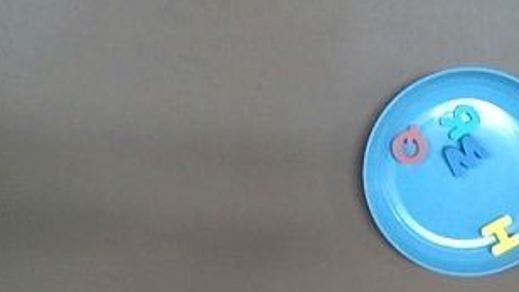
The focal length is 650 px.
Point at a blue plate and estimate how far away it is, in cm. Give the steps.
Location: (470, 169)
Endpoints: (469, 68), (469, 275)
Size in pixels = 275 - 68 = 207 px
Physical size ≈ 19.6 cm
Distance from the camera = focal length · physical size / size in pixels = 650 · 19.6 / 207 = 61.5 cm
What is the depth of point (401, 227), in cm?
62.9
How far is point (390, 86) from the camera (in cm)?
62.5
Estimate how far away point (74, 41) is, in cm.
63.2
